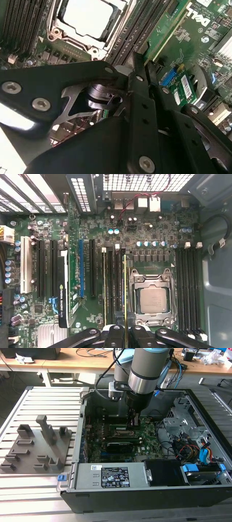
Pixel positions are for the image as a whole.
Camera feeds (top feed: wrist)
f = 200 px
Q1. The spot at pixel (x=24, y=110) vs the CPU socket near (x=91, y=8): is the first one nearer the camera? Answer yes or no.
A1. Yes.

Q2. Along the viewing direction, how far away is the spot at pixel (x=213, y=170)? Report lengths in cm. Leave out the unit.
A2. 7.5

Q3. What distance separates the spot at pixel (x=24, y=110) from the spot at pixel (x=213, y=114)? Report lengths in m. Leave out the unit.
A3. 0.237

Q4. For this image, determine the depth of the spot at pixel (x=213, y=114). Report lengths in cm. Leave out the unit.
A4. 25.0

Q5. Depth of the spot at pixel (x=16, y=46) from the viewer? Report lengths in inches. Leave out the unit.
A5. 9.5

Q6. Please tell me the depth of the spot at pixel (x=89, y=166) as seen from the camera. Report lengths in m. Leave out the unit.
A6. 0.066

